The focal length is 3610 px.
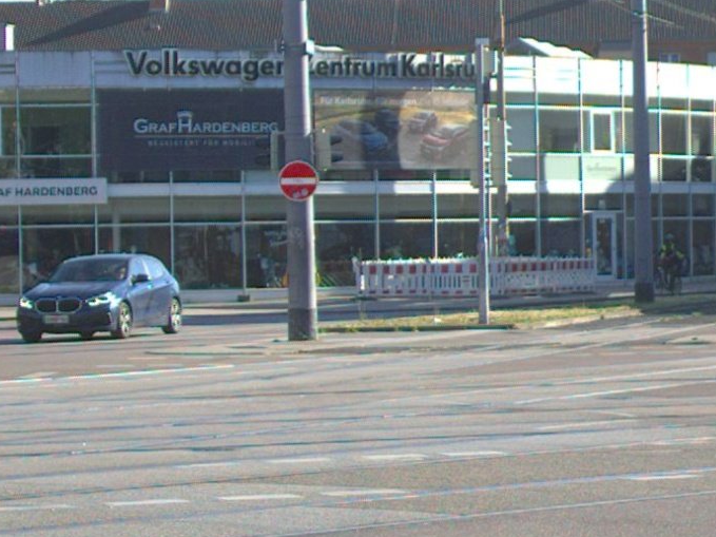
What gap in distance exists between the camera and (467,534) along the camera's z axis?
1906cm

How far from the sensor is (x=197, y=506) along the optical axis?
20982 millimetres

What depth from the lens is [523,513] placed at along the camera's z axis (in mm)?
20318

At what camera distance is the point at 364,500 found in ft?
70.6

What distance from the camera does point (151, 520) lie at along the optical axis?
2018 centimetres

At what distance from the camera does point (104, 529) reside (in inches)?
764

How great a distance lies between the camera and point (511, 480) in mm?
23096

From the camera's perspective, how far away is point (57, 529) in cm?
1949

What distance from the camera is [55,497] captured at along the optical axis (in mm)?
22194
